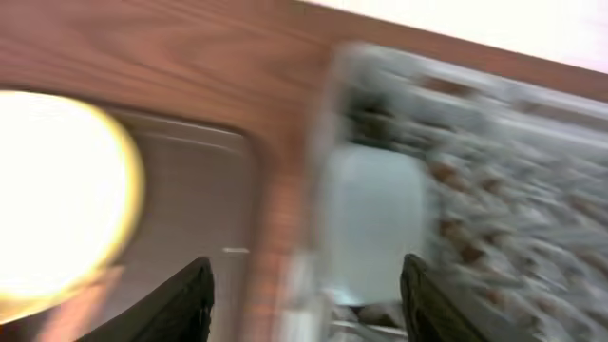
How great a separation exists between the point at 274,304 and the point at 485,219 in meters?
0.225

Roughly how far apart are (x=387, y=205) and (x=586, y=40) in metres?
0.339

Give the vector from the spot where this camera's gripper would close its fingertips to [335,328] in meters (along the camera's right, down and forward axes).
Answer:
(0.030, 0.101, 0.168)

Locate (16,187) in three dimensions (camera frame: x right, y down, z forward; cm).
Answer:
(-24.8, 1.6, 26.6)

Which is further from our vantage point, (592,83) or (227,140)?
(592,83)

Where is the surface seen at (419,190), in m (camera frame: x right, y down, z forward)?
(0.118, 0.021, 0.308)

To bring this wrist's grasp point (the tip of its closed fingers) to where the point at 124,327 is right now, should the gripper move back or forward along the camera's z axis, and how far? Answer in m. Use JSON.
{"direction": "back", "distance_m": 0.037}

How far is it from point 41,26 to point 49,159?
14.9 centimetres

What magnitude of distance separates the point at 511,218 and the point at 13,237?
18.05 inches

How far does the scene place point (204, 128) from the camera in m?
0.298

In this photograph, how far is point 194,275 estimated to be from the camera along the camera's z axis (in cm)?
8.4

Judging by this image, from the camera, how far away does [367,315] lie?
26.8cm

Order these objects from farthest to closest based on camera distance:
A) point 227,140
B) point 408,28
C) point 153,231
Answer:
point 408,28 > point 227,140 > point 153,231

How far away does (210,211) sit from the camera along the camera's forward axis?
0.285 meters

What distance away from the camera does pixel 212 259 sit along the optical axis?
10.73 inches

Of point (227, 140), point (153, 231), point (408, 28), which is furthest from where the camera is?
point (408, 28)

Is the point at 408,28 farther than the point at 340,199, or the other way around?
the point at 408,28

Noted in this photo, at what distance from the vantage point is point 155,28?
0.334 m

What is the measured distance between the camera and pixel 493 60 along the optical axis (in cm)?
39.3

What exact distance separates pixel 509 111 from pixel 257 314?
0.970 feet

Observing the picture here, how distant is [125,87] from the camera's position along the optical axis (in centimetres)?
30.9

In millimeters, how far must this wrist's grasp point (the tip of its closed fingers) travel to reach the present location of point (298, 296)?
167

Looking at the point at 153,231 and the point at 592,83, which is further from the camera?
the point at 592,83

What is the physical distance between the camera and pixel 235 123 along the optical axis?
31.3 centimetres

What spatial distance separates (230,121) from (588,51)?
0.457m

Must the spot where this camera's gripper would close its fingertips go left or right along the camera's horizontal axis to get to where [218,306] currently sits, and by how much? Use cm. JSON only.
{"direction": "left", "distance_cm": 7.1}

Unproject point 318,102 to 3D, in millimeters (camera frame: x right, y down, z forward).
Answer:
(19, -73, 337)
